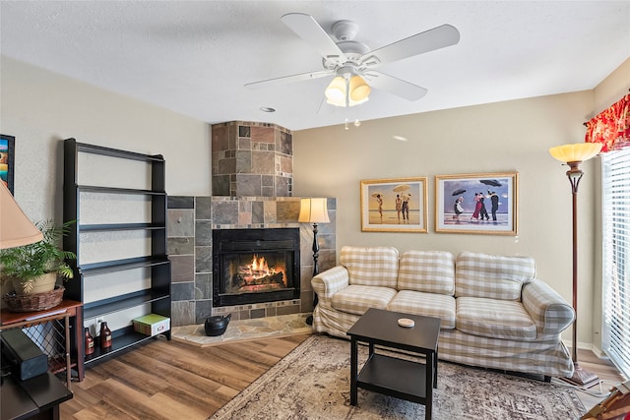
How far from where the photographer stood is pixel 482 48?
6.93 ft

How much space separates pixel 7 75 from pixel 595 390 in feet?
16.5

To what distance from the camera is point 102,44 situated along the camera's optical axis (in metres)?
2.08

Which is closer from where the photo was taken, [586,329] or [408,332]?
[408,332]

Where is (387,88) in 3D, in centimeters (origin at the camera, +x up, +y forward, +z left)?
(87, 211, -52)

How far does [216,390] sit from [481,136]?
3.59 meters

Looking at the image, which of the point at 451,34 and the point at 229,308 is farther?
the point at 229,308

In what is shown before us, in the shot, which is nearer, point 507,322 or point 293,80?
point 293,80

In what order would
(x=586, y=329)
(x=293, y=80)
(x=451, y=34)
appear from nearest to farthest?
(x=451, y=34) < (x=293, y=80) < (x=586, y=329)

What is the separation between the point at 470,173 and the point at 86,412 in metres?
4.01

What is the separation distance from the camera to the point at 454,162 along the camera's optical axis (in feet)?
11.3

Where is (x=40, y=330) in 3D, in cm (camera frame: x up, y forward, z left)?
(-100, 247, 229)

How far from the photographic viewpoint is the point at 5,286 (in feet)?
7.52

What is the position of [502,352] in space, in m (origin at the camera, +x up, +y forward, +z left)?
(-1.16, 2.41, -1.53)

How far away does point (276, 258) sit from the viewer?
3.89m

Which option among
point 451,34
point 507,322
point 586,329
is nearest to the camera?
point 451,34

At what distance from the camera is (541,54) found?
221cm

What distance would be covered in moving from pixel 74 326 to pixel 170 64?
223cm

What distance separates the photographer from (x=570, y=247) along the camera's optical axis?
2.99 metres

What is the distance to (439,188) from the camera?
3506 millimetres

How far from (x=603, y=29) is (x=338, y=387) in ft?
10.0

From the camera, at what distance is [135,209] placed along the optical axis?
3.16 m

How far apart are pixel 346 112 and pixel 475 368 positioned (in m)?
2.88
